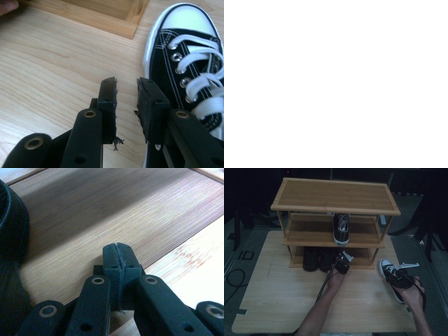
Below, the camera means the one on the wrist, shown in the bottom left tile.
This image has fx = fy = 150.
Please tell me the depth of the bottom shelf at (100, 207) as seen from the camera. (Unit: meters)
approximately 0.152 meters
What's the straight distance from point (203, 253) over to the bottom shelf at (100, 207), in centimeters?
approximately 9.8 centimeters
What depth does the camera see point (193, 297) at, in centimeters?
approximately 10.3 centimeters
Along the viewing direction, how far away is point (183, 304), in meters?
approximately 0.059 meters
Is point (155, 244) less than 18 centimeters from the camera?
yes
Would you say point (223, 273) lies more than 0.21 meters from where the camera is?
no
